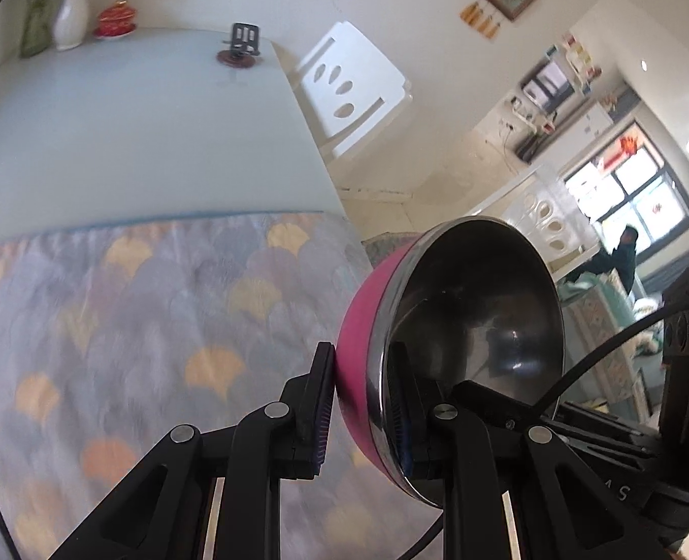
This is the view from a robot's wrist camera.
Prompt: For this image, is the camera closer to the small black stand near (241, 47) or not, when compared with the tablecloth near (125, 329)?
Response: no

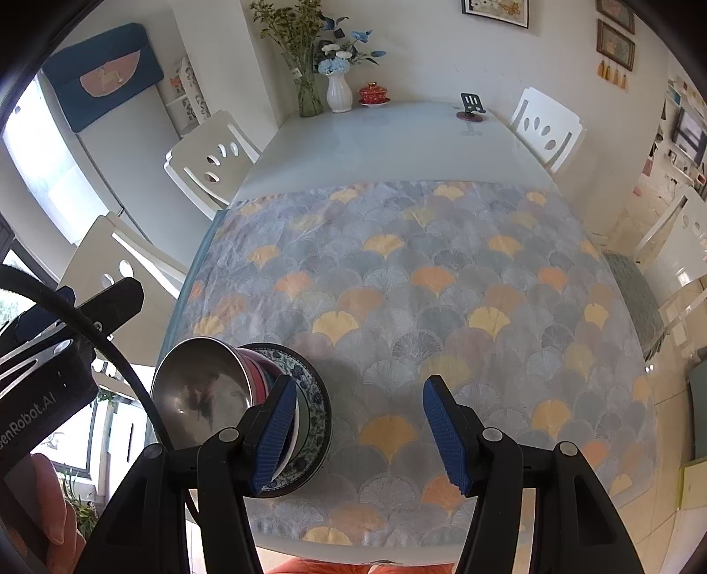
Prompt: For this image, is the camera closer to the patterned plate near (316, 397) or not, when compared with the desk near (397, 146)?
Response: yes

